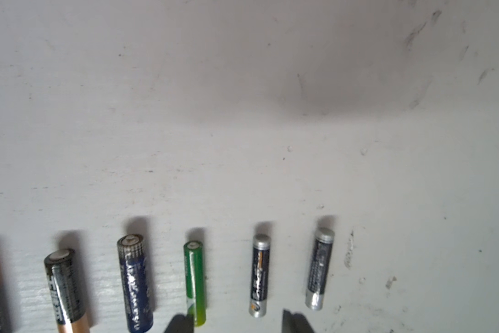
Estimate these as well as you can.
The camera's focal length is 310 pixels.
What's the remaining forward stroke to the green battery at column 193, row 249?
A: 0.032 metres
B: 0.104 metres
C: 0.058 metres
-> C
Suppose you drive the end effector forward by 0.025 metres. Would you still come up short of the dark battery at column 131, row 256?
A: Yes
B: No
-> A
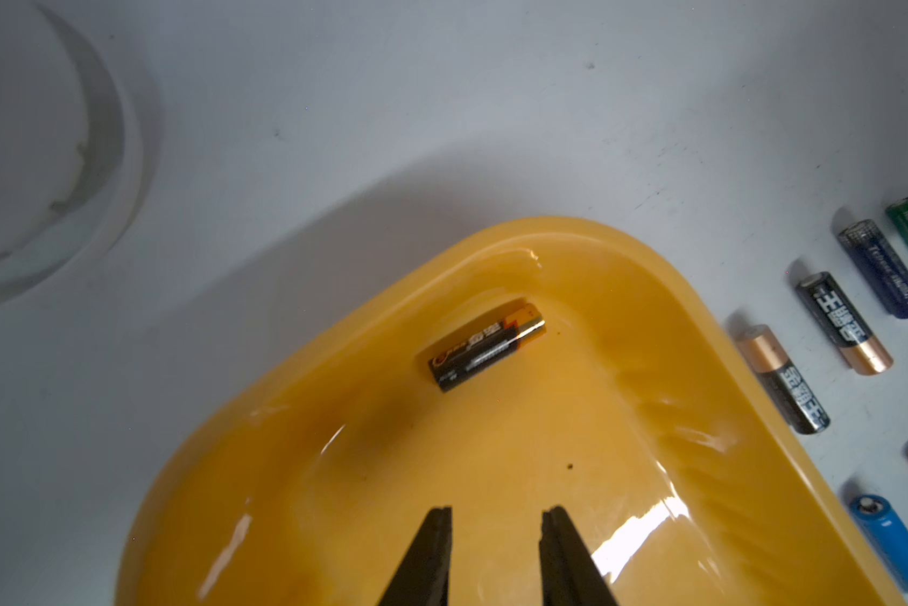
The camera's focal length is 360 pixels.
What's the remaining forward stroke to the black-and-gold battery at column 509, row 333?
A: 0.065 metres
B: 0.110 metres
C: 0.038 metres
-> A
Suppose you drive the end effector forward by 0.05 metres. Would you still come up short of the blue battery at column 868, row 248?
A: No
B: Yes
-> B
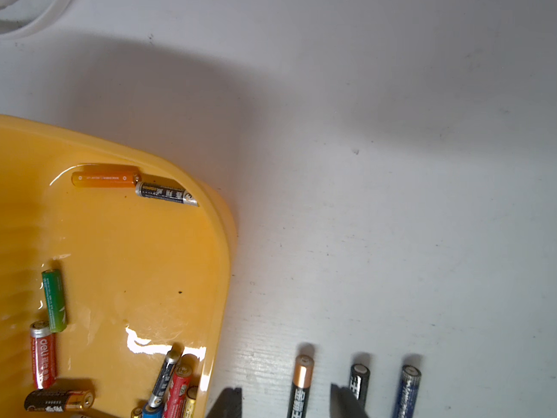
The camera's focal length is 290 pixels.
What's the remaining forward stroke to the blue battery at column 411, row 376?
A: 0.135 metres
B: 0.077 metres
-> B
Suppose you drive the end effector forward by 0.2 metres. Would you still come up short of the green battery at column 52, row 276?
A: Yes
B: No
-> B
